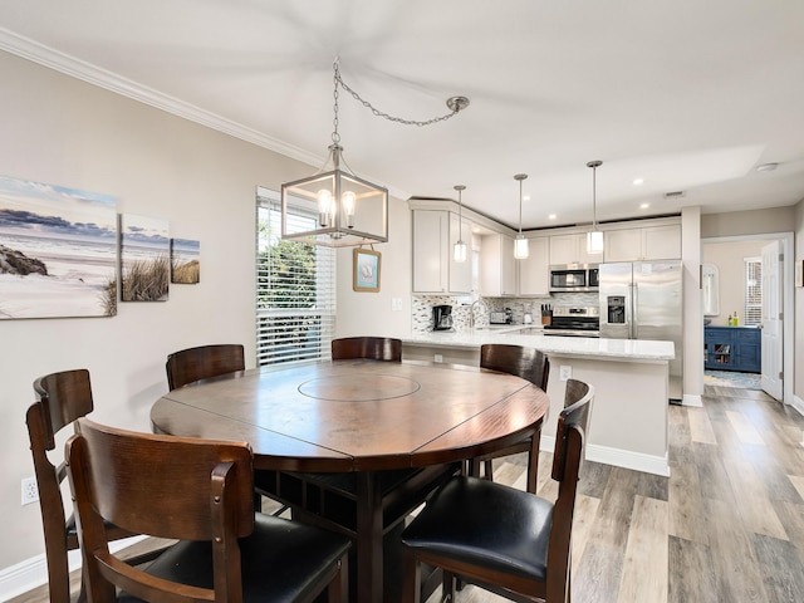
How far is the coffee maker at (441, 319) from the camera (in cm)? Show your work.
Edge pixels: (442, 304), (442, 330)
Actual span ≈ 32.1 cm
Span in pixels = 330 - 304 = 26 px
Focal length ≈ 400 px
Distance = focal length · actual span / span in pixels = 400 · 32.1 / 26 = 493.8 cm
